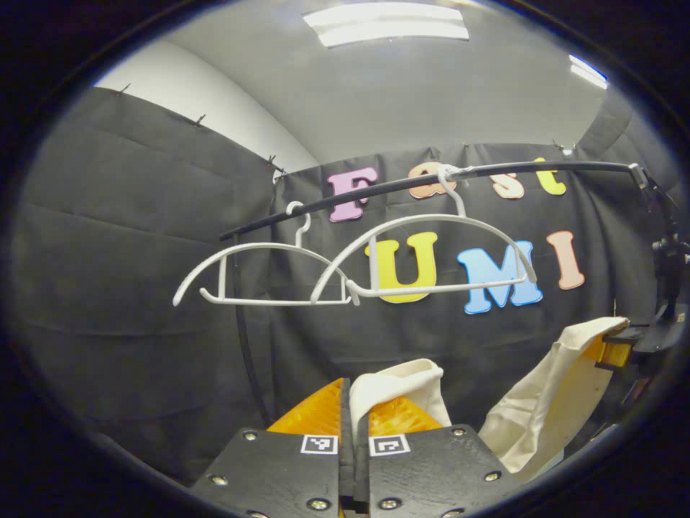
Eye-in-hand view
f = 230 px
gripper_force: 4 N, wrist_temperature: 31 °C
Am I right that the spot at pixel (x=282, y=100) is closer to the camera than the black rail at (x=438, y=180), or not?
no
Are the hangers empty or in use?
Both hangers are empty, with nothing hanging on them.
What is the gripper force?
The gripper force is 4 N.
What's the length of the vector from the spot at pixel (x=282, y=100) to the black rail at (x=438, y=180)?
258.7cm
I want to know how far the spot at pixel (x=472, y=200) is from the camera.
91.7cm
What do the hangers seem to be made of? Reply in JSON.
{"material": "plastic"}
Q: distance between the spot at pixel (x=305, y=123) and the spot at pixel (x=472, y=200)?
227.4cm
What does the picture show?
A fisheye view shows a gripper with cream fabric in front of two white hangers on a dark rail, with colourful letters on a black curtain behind.
